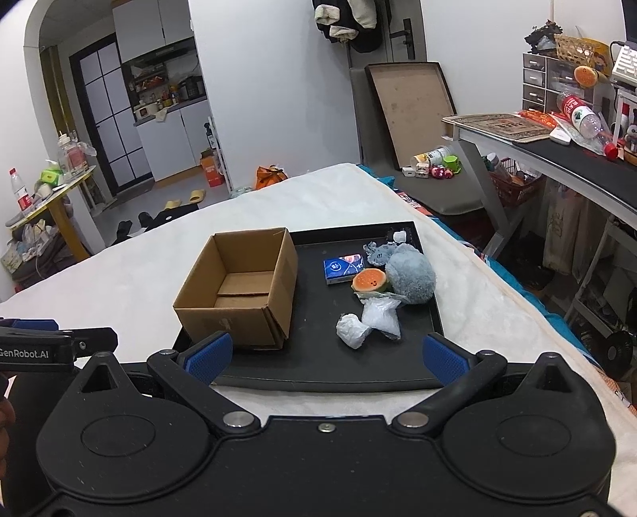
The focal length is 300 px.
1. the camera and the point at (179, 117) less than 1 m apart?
no
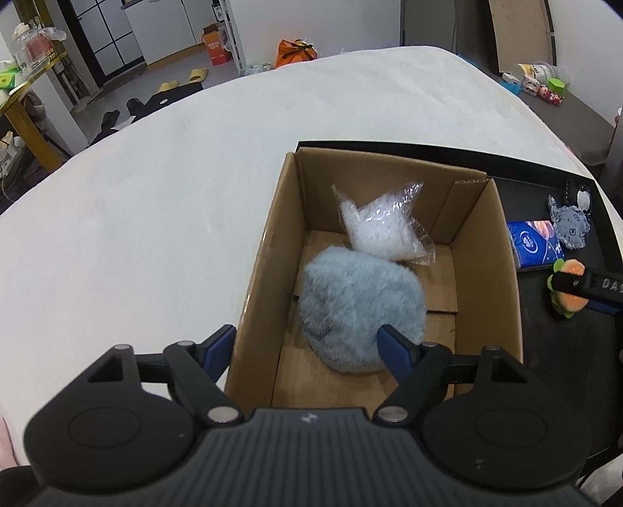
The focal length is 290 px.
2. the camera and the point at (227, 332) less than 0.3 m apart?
yes
